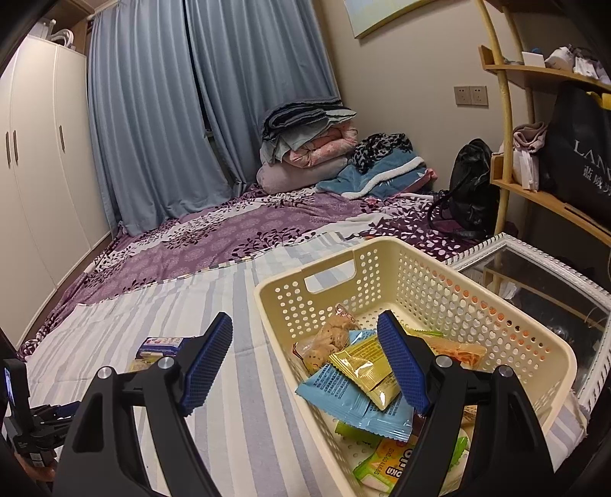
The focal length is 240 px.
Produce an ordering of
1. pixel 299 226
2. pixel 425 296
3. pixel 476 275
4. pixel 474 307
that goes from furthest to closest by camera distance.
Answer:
pixel 299 226 > pixel 476 275 > pixel 425 296 > pixel 474 307

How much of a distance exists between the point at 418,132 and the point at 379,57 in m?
0.543

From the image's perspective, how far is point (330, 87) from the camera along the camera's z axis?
141.6cm

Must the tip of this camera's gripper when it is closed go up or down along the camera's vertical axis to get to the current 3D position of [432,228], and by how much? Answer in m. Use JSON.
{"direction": "up", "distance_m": 0.118}

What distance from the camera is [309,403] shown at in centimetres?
14.3

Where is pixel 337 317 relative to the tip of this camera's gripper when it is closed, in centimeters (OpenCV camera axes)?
(3.5, 3.6, 12.4)

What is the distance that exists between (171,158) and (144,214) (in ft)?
1.379

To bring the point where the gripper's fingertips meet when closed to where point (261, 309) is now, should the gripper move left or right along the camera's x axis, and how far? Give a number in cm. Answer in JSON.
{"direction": "left", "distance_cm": 4.4}

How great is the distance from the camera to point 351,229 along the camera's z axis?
807 millimetres

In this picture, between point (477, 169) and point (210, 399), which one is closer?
point (210, 399)

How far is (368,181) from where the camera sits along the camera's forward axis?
109.2 centimetres

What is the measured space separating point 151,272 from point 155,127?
3.396ft

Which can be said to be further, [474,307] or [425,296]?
[425,296]

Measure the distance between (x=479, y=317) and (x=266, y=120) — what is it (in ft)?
4.249

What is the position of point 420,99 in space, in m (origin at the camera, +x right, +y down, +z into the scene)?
(0.568, -0.750, 0.870)

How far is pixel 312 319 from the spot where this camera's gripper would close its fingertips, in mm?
179

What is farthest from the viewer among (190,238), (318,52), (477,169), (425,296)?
(318,52)

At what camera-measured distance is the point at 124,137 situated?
1.082m

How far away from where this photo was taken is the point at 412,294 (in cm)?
28.0

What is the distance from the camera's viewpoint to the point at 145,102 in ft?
3.434

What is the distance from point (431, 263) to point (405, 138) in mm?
1141

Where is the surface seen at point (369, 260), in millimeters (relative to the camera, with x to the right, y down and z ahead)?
(86, 11, 305)

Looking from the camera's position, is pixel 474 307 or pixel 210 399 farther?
pixel 210 399

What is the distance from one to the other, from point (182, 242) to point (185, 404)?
3.636 feet

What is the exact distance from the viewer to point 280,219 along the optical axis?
104.1 cm

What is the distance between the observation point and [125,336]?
14.90 inches

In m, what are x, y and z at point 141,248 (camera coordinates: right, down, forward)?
(-0.913, -0.020, 1.086)
